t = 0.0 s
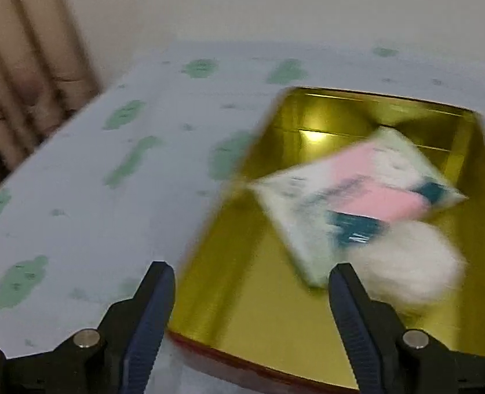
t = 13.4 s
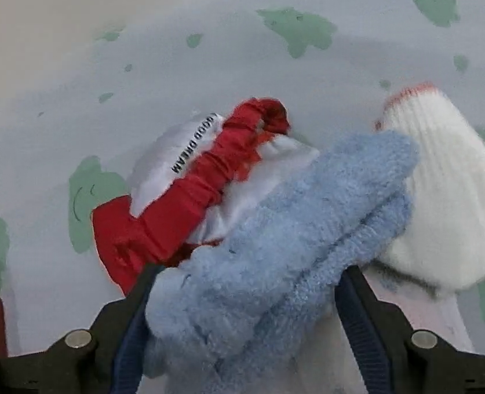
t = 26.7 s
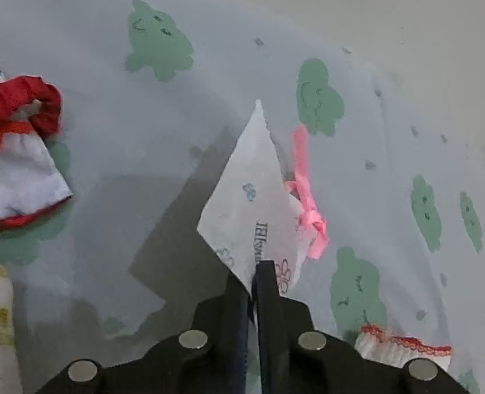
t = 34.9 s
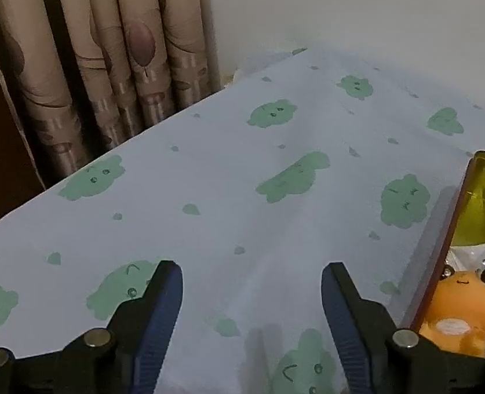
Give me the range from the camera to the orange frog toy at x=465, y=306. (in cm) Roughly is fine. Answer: 16 centimetres.
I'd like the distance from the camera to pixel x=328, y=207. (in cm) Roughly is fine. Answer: 28 centimetres.
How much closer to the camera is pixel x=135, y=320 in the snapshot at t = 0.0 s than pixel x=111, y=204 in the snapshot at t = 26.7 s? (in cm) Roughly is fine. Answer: 6 centimetres.
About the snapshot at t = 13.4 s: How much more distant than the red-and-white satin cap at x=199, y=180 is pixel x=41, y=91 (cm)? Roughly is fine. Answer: 10 centimetres.
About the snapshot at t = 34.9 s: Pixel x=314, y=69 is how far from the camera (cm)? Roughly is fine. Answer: 46 centimetres.
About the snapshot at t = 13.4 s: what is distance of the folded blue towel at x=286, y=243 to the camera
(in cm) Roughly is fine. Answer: 10 centimetres.
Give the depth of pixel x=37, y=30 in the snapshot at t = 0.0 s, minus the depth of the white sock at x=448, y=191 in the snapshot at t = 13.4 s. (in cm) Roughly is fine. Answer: 45 centimetres.
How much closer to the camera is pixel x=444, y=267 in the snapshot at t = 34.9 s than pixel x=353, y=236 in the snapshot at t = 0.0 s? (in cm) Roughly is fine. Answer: 3 centimetres.
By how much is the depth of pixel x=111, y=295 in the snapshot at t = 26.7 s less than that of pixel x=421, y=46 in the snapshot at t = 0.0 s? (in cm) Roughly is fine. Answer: 27 centimetres.
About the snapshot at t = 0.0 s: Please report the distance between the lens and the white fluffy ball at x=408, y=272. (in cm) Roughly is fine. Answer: 16 centimetres.
